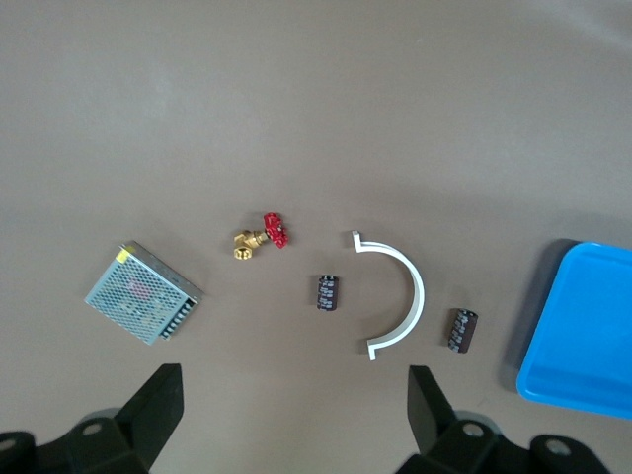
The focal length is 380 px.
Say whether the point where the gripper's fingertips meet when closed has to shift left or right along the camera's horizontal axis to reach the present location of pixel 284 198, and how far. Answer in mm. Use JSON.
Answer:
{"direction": "left", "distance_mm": 38}

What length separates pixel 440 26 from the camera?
0.503m

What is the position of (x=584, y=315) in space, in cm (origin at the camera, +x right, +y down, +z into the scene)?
(42.0, 11.8, 60.2)

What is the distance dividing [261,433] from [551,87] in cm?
68.3

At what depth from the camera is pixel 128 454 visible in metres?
0.087

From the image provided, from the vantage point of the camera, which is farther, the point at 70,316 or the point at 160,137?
the point at 70,316

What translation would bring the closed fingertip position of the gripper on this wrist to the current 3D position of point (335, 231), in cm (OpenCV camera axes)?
(3.4, -7.6, 39.5)

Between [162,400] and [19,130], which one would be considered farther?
[19,130]

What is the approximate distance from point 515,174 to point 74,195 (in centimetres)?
62.9

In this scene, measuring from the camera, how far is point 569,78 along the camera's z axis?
0.524 metres

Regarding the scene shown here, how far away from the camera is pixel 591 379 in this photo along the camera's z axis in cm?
62.7

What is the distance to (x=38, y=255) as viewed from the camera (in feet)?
1.803

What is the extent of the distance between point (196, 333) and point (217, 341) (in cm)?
3.5

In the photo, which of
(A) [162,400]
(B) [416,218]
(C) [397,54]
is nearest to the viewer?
(A) [162,400]

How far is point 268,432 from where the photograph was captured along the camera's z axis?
630 millimetres

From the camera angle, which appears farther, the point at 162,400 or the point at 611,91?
the point at 611,91

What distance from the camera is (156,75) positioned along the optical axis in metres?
0.503

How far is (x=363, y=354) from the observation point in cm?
60.4

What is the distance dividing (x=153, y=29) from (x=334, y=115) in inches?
10.15

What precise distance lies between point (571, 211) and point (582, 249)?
60mm

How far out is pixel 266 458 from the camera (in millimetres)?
641

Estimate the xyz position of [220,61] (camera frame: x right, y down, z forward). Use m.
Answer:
(-0.130, -0.237, 0.502)

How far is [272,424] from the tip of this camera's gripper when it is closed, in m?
0.525

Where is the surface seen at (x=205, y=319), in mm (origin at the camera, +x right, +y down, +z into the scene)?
(-172, 119, 582)

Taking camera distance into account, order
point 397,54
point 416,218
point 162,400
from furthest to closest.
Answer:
point 416,218, point 397,54, point 162,400

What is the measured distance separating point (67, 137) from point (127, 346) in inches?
12.37

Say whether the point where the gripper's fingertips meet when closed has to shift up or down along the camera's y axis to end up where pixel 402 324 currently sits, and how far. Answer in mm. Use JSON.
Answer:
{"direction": "down", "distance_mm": 65}
